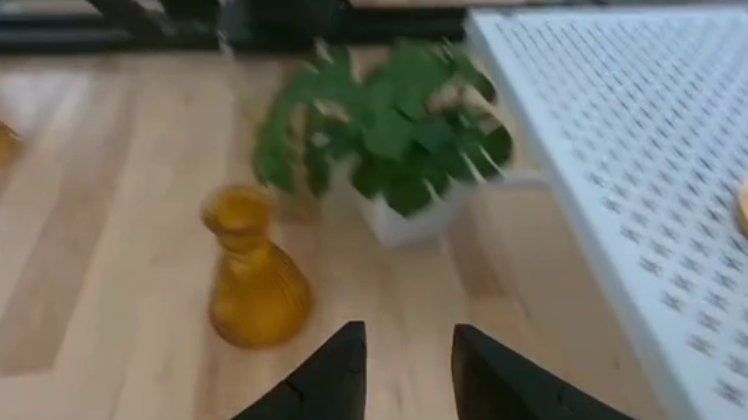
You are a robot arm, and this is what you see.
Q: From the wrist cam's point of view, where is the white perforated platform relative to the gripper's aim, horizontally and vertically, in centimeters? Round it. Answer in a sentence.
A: The alignment correction needed for the white perforated platform in the gripper's frame is 14cm right and 5cm up.
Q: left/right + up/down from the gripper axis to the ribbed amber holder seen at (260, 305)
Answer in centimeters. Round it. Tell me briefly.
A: It's 8cm left and 7cm down.
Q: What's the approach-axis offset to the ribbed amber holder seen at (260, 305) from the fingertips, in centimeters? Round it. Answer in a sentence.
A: Along the gripper's pointing direction, the ribbed amber holder seen at (260, 305) lies ahead of the fingertips by 17cm.
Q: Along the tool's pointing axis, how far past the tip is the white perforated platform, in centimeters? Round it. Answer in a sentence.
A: For the fingertips to be even with the white perforated platform, the arm must advance 16cm.
